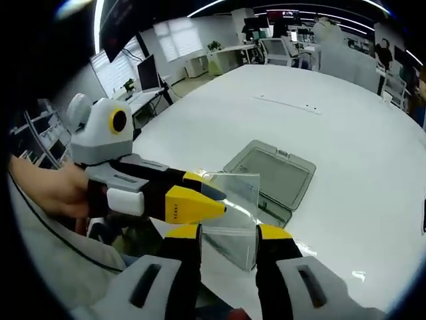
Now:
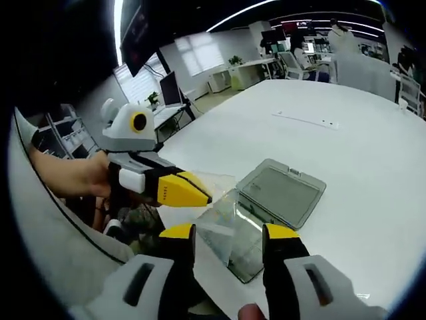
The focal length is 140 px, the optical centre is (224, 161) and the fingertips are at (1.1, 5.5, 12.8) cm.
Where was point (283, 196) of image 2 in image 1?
[274, 177]
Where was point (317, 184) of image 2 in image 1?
[307, 166]
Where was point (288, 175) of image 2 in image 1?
[276, 156]
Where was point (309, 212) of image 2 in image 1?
[302, 194]
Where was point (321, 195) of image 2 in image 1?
[311, 176]
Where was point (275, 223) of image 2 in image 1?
[268, 207]
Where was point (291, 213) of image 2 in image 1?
[284, 193]
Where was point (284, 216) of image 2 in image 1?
[277, 197]
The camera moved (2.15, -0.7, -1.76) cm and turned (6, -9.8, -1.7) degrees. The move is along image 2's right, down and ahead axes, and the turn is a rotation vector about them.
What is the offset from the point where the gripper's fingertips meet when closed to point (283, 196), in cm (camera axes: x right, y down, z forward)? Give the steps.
In image 1: (274, 177)
Lens distortion: too large to triangulate
Estimated depth ≈ 25.9 cm
Right of the camera ≈ 12.0 cm
Down from the camera ≈ 6.9 cm
From the fingertips = (right, down, depth) - fingertips = (12.0, 6.9, 25.9) - (1.1, 5.5, 12.8) = (10.9, 1.4, 13.1) cm
Between the fingers? no
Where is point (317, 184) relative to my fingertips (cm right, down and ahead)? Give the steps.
In image 1: (307, 166)
Lens distortion: too large to triangulate
Estimated depth ≈ 23.9 cm
Right of the camera ≈ 19.2 cm
Down from the camera ≈ 4.6 cm
From the fingertips = (right, down, depth) - fingertips = (19.2, 4.6, 23.9) - (1.1, 5.5, 12.8) = (18.1, -0.9, 11.1) cm
Between the fingers? no
